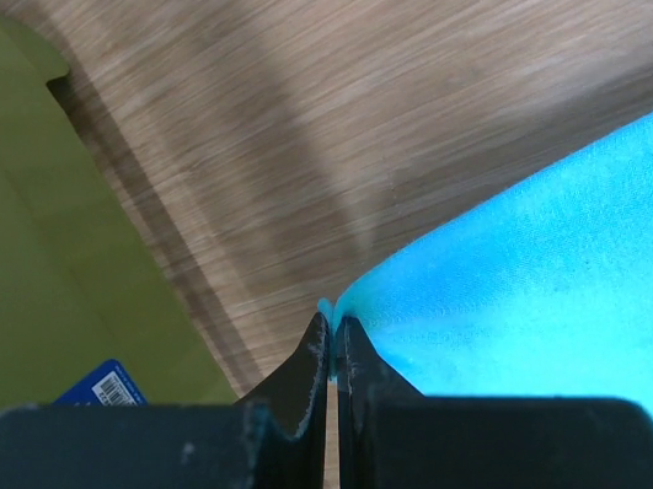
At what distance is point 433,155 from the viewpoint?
16.4 centimetres

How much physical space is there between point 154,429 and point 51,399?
127mm

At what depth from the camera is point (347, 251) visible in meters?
0.19

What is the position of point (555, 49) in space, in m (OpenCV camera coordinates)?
(0.068, -0.058, 0.142)

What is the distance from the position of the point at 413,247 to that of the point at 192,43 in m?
0.11

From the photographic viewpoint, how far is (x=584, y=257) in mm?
146

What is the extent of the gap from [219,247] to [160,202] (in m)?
0.03

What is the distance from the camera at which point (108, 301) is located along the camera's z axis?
17.0cm

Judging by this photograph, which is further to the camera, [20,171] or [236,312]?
[236,312]

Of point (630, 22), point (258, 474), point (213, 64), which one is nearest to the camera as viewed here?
point (258, 474)

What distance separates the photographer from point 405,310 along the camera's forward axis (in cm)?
16.2

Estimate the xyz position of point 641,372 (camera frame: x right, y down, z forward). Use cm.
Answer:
(10.8, 4.4, 15.8)

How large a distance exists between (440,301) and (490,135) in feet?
0.19

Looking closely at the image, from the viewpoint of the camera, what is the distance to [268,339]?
21.6 centimetres

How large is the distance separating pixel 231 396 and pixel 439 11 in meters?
0.16

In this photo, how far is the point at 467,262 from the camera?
153 millimetres

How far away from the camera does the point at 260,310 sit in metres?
0.21

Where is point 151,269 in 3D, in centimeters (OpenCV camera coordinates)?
(-6.8, 1.0, 19.0)

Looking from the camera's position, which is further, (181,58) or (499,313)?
(181,58)

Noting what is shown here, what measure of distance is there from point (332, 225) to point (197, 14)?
0.09m

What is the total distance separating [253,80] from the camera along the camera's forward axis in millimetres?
177

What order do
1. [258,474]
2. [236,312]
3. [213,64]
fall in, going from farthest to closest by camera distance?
[236,312] → [213,64] → [258,474]
